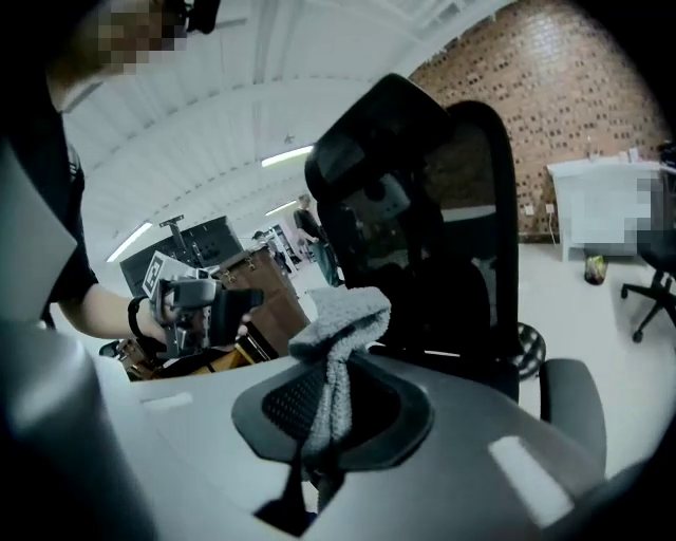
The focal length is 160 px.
Of the two, the surface at [231, 354] and the surface at [227, 172], the one nearest the camera is the surface at [231, 354].
The surface at [229, 263] is at a depth of 0.694 m.
Measured from the camera, the surface at [262, 133] is 1.964 m away.
From the viewpoint of this photo, the surface at [442, 148] is 0.207 m away.
The surface at [293, 129] is at a depth of 2.223 m.
Relative to the camera, the surface at [342, 171] sits at a depth of 0.349 m.
distance from the surface at [293, 129] to the surface at [342, 171] is roughly 3.048 m
The surface at [442, 148] lies at a distance from the surface at [262, 133] of about 3.016 m.
